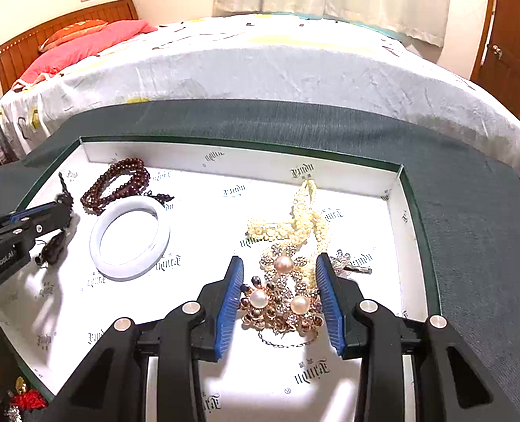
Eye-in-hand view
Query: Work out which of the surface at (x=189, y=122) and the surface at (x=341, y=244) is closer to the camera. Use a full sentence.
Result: Depth-wise, of the surface at (x=189, y=122) and the surface at (x=341, y=244), the nearer is the surface at (x=341, y=244).
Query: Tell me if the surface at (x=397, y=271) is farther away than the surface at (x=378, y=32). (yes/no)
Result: No.
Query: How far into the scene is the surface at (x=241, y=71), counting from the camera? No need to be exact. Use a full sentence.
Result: The camera depth at the surface at (x=241, y=71) is 33 centimetres.
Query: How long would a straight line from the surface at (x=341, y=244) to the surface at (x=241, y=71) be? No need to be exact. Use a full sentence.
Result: The distance from the surface at (x=341, y=244) to the surface at (x=241, y=71) is 32 centimetres.
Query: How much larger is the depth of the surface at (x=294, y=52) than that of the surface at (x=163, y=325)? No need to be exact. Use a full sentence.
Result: Behind the surface at (x=163, y=325), at a greater camera distance, sits the surface at (x=294, y=52), by 23 centimetres.
